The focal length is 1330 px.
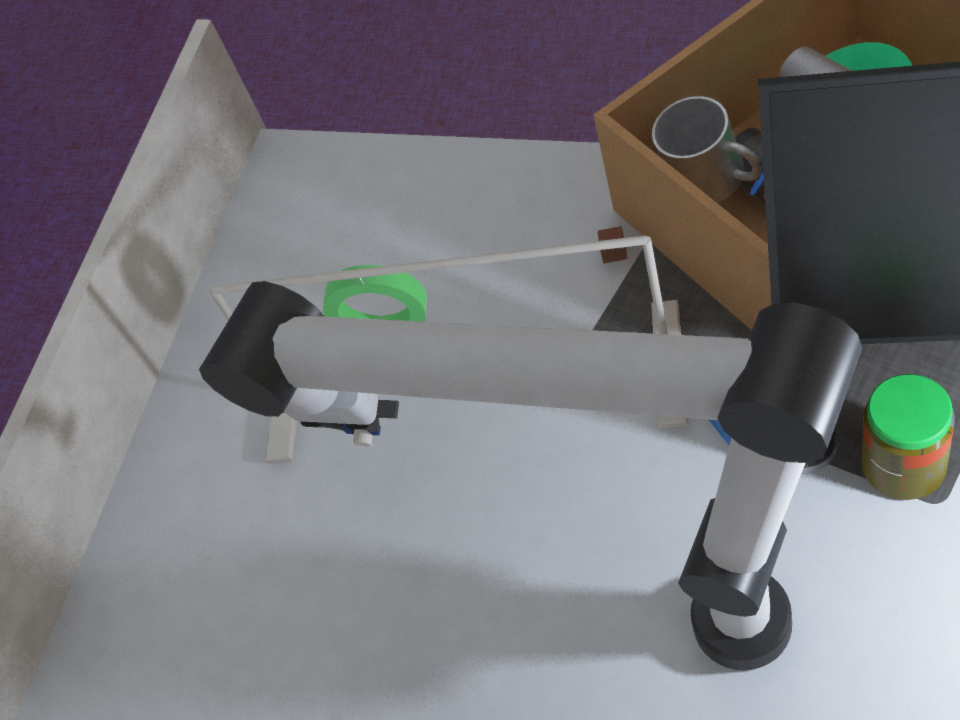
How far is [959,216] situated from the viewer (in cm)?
114.9

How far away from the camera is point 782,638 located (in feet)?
4.10

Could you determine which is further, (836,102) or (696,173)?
(696,173)

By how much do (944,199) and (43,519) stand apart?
96.3 cm

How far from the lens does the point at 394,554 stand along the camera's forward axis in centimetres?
142.1

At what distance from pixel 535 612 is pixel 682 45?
153.1 centimetres

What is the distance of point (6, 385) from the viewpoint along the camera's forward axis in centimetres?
248.0

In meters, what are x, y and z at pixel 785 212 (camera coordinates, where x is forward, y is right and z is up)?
(1.165, 0.268, 0.129)

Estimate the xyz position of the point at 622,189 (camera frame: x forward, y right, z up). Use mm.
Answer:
(1534, 164, 197)

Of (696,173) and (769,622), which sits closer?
(769,622)

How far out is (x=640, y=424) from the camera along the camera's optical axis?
1440mm

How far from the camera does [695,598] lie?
1.18 metres

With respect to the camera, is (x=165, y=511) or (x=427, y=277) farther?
(x=427, y=277)

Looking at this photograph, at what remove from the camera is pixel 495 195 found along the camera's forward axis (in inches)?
65.25

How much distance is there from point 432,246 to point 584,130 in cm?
95.5

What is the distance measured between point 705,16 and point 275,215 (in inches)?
48.26

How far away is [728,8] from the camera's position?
8.517 feet
